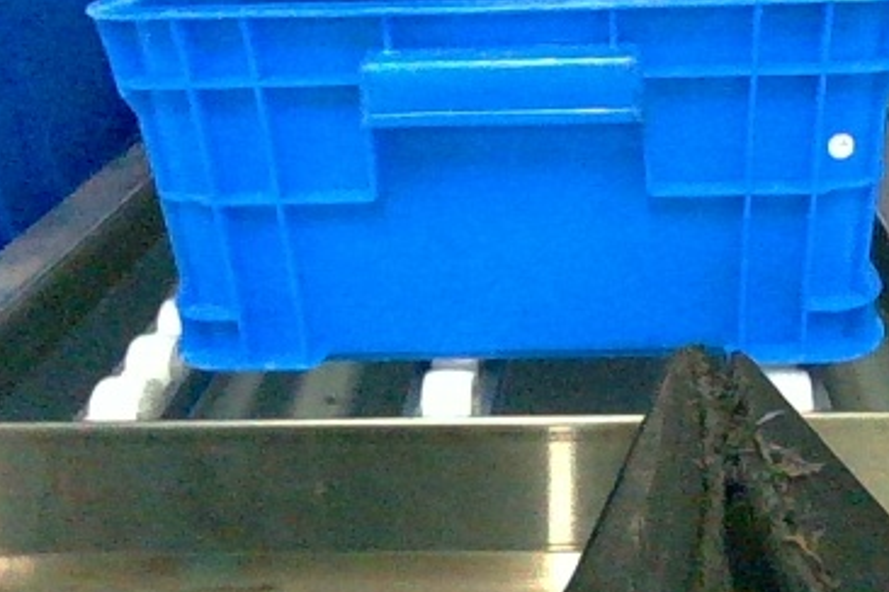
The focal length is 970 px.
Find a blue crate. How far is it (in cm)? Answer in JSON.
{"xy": [572, 134], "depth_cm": 37.4}
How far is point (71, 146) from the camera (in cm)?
59.0
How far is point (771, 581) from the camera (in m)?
0.073
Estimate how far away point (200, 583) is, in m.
0.400
